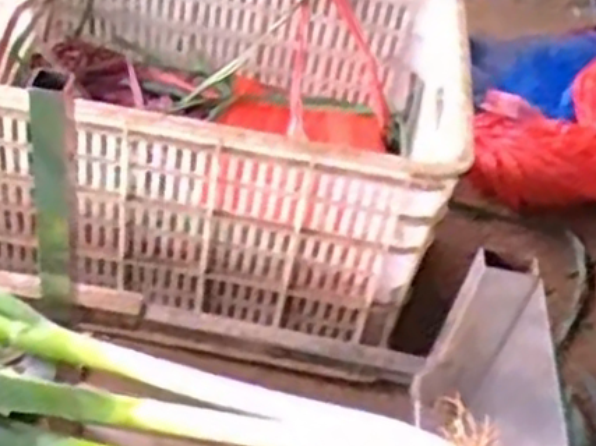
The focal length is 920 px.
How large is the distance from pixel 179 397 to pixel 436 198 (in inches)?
11.24

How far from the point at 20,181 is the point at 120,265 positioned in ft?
0.435

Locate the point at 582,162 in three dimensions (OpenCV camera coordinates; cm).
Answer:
(36.1, -7.7, 122.6)

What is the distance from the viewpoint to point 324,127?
1.111 metres

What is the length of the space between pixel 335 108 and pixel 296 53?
0.083 m

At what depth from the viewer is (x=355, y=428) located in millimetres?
714

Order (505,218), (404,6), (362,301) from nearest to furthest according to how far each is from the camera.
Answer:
(362,301) → (404,6) → (505,218)

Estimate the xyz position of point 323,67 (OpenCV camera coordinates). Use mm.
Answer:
(28, -181, 1092)

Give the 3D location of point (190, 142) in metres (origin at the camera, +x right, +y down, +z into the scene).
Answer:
(-0.094, -0.070, 0.800)

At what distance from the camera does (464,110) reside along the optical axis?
0.840m

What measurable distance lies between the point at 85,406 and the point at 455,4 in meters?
0.586

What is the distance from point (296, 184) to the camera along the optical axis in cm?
82.5

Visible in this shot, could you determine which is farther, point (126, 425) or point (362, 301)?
point (362, 301)

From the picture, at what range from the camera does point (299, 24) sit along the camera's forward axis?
1.049 m

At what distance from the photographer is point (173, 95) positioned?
3.525 feet

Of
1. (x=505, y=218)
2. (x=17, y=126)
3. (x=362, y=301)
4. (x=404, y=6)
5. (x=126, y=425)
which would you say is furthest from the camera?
(x=505, y=218)

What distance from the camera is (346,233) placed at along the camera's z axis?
2.811 ft

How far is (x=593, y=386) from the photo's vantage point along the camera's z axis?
1.038 metres

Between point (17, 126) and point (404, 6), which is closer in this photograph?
point (17, 126)

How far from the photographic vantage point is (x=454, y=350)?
2.462 feet

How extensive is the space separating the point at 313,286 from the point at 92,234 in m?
0.223

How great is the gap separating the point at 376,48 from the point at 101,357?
0.528 m

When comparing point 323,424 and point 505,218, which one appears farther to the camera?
point 505,218
